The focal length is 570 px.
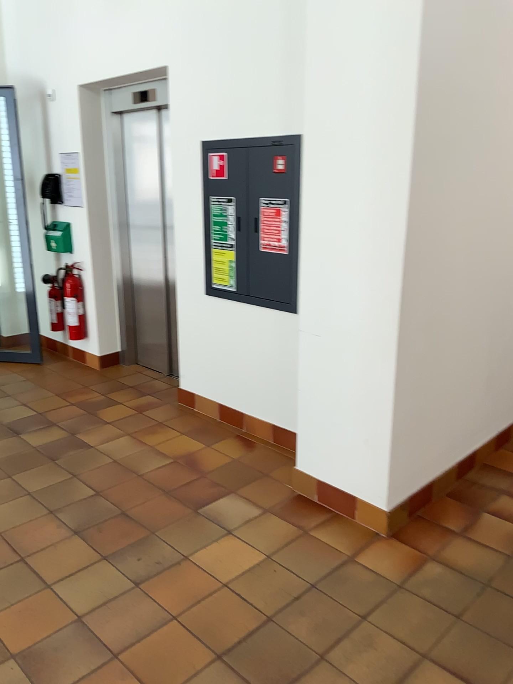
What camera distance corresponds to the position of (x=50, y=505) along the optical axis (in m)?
2.85

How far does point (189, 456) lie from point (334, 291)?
1.41 m

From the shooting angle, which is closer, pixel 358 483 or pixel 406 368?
pixel 406 368

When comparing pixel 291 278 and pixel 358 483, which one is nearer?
pixel 358 483

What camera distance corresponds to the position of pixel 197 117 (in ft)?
11.6

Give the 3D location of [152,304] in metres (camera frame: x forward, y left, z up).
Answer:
(4.81, 0.87, 0.25)

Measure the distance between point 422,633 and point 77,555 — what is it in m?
1.44

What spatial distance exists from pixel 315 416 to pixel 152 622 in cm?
121

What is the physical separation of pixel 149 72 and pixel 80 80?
0.84 m

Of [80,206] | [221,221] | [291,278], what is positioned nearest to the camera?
[291,278]

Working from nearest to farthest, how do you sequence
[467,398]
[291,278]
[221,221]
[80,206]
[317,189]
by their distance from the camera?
1. [317,189]
2. [467,398]
3. [291,278]
4. [221,221]
5. [80,206]

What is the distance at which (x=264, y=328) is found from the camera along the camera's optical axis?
347 centimetres

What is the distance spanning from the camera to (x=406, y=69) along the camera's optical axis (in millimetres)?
2150

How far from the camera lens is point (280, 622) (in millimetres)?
2109

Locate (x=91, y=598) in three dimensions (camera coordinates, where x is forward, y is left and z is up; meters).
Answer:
(2.21, 0.64, -1.03)

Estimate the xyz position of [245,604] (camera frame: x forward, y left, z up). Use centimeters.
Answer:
(220, 4, -104)

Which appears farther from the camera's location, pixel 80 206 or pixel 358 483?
pixel 80 206

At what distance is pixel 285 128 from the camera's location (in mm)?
3047

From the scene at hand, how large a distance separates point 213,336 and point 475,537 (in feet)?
6.54

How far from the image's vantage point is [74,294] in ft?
15.9

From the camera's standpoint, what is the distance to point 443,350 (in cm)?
265

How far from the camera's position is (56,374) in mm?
4809

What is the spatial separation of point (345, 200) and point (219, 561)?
5.42ft
